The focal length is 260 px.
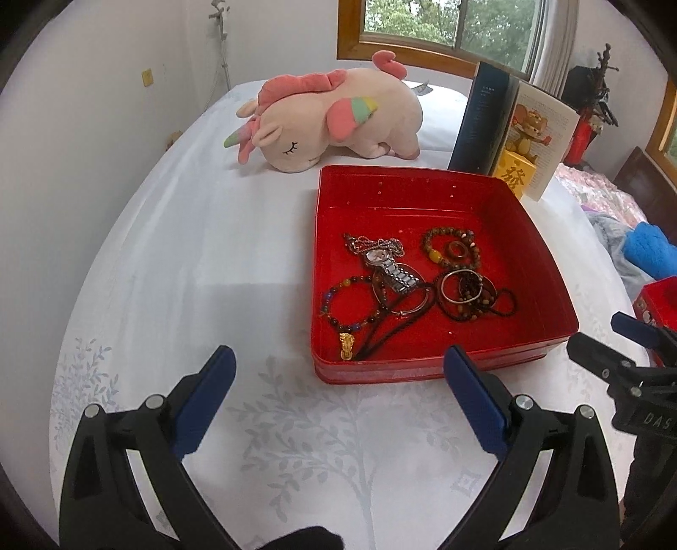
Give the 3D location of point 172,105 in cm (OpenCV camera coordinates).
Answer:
(-96.0, -99.2, 101.0)

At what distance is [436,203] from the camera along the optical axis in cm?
33.0

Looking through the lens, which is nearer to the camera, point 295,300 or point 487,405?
point 487,405

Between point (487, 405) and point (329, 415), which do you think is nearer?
point (487, 405)

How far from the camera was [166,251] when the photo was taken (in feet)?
0.979

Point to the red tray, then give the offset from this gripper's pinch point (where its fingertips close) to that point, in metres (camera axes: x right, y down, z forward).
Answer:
(546, 270), offset (0.226, -0.043, 0.088)

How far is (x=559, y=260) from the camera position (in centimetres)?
29.6

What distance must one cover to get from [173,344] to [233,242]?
0.143m

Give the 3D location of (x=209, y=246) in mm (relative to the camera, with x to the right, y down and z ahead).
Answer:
(-166, -41, 301)

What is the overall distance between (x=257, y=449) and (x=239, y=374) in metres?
0.071

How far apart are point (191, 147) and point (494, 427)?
66.3 cm

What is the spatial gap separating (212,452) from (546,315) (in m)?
0.360

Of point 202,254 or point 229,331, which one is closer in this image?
point 229,331

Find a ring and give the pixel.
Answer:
(458, 250)

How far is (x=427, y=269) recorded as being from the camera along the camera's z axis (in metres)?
0.283

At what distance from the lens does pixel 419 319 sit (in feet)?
0.813

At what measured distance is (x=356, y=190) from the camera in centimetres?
31.5

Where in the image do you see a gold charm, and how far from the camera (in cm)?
[346,345], 22.9 cm

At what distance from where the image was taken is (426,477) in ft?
0.533

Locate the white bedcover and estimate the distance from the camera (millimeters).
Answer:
(177, 262), 288 millimeters

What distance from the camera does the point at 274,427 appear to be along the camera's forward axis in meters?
0.190
